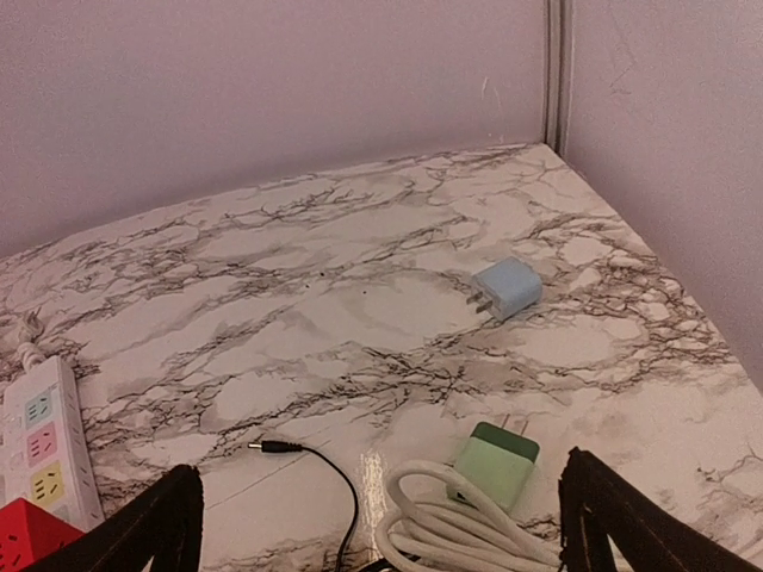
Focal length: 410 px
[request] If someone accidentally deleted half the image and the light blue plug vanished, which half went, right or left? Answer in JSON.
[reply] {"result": "right"}
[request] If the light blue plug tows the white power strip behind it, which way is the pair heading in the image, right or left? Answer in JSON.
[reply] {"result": "right"}
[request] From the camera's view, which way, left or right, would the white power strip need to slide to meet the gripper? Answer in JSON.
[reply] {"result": "right"}
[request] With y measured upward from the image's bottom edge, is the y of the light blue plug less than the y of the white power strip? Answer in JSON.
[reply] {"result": "no"}
